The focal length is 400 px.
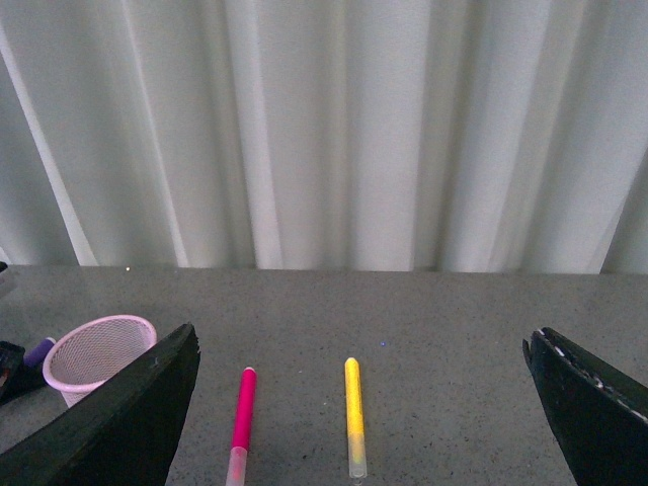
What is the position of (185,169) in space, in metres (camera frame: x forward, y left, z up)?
(0.573, 0.197, 0.112)

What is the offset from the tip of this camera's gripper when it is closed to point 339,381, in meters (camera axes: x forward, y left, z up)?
(0.347, -0.009, -0.126)

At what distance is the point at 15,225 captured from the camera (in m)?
0.652

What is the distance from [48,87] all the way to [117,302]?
11.84 inches

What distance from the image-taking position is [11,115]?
1.853ft

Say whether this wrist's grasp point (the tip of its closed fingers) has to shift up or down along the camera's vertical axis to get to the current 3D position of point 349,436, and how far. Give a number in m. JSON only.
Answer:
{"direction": "down", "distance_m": 0.156}

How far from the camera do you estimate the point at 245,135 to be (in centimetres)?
54.3

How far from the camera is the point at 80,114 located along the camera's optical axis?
552mm

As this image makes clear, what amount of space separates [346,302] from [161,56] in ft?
1.309

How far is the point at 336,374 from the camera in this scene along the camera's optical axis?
0.456 m

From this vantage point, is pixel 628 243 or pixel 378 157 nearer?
pixel 378 157

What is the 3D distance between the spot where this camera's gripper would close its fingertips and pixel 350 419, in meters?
0.328

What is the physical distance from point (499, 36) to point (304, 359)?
0.454m

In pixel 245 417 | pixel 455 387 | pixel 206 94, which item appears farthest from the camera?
pixel 206 94

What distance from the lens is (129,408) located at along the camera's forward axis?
0.234ft

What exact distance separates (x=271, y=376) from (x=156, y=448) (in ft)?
1.275

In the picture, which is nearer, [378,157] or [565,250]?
[378,157]

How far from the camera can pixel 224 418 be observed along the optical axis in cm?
40.6

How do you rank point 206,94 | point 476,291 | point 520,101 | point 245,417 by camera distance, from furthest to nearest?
point 476,291 → point 206,94 → point 520,101 → point 245,417

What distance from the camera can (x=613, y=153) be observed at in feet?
1.762

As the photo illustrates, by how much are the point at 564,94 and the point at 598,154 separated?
0.096 m

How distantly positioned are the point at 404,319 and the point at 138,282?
40.7 centimetres

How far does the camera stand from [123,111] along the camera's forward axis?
572mm

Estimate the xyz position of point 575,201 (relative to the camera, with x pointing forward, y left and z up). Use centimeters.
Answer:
(58.5, -36.8, 6.7)

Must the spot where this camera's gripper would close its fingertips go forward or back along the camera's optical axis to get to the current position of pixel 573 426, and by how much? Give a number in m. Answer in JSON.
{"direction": "back", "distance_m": 0.017}

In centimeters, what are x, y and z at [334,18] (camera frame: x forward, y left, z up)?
(48.4, -1.3, 27.7)
